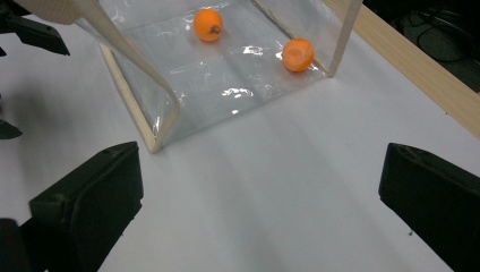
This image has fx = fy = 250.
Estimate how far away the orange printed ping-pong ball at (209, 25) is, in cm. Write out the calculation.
Real size ≈ 3.8 cm
Edges: (194, 25), (222, 25)
Apparent size = 222 - 194 = 28 px
Depth = focal length × real size / apparent size = 250 × 3.8 / 28 = 33.9 cm
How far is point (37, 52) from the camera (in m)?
0.320
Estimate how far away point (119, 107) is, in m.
0.284
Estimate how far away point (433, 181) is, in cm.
6.9
